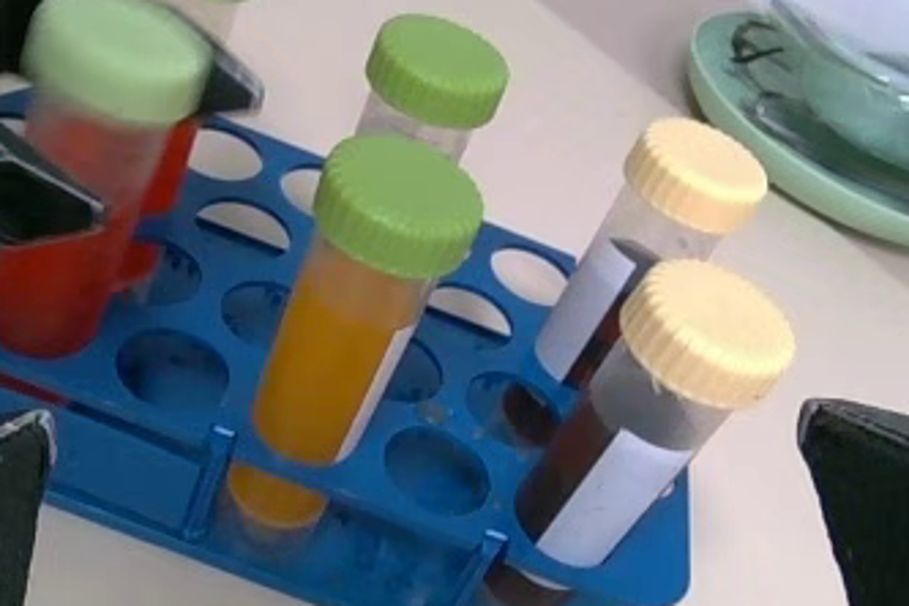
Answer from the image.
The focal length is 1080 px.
To tow the ribbed cream cap at pixel (713,339) closer to the centre of the photo, which side of it should the rope be tied to, right or left? -> Left
A tight bounding box around the green cap at pixel (399,203) must grow to also include the ribbed cream cap at pixel (713,339). Which side edge has to be pushed outward, the right or left one? -> Right
Sweeping a ruler's edge top-to-bottom across the picture, which object does it meet first, the ribbed cream cap at pixel (713,339) or the green cap at pixel (399,203)? -> The green cap
